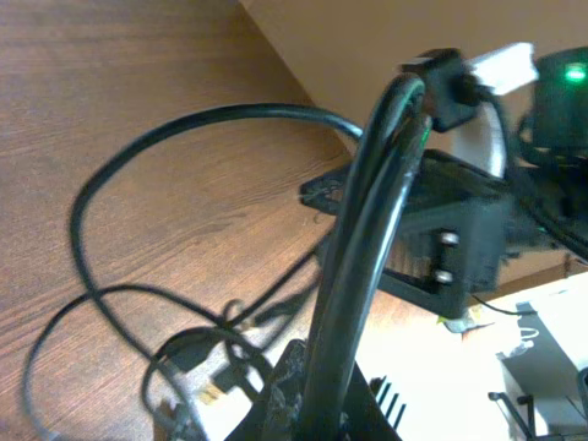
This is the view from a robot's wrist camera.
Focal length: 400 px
Question: does pixel <573, 335> sit further than 5000 mm away from the lens
Yes or no?
Answer: No

Question: Depth estimate for pixel <179, 32>, please. No need to be exact.
Answer: 700 mm

Question: How far back from the lens is pixel <586, 414>? No need to be exact.
Answer: 1918 mm

Question: Depth reading at pixel <439, 71>? No need to be exact.
Answer: 206 mm

